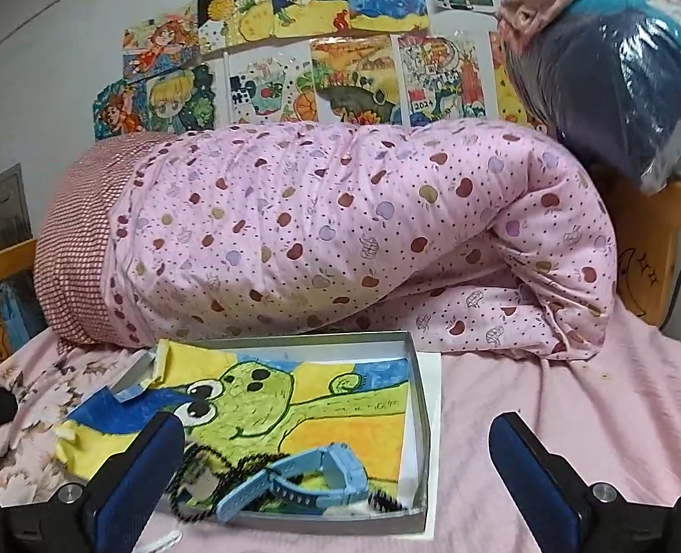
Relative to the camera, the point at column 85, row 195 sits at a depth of 53 centimetres.
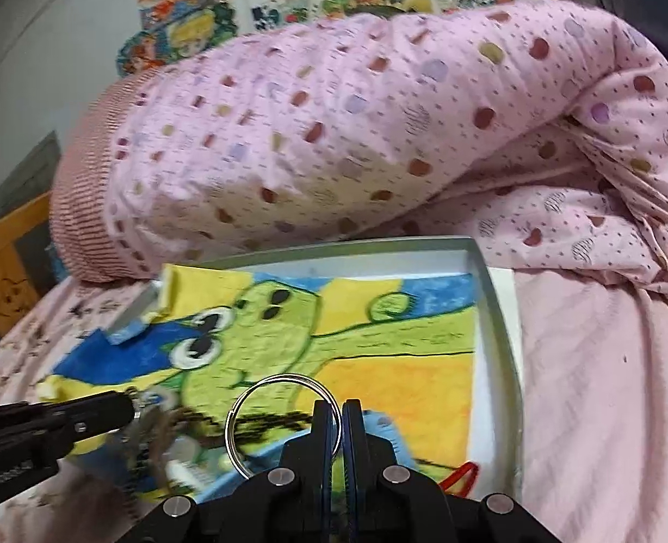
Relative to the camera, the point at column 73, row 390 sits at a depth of 23 centimetres.
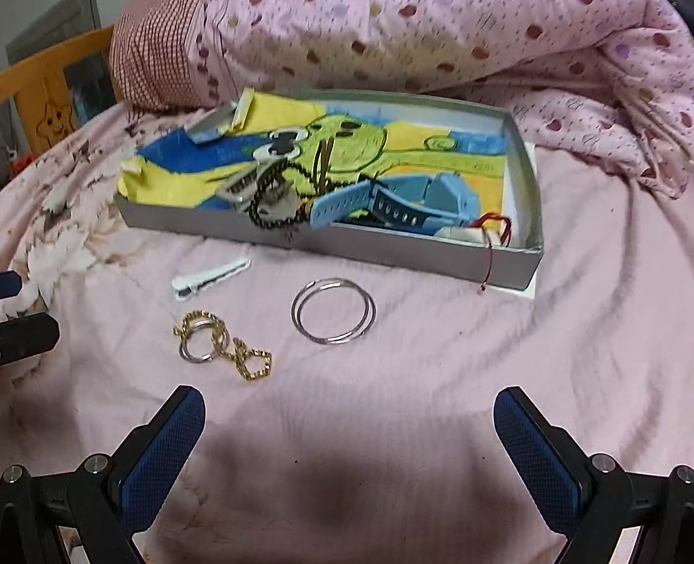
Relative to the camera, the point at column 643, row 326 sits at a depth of 16 centimetres.
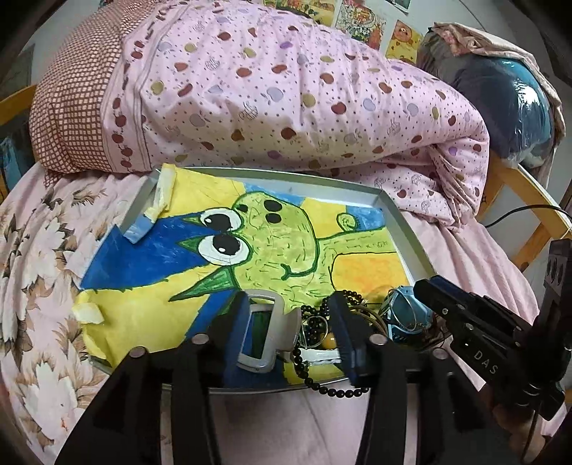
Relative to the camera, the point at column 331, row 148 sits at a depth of 27 centimetres.
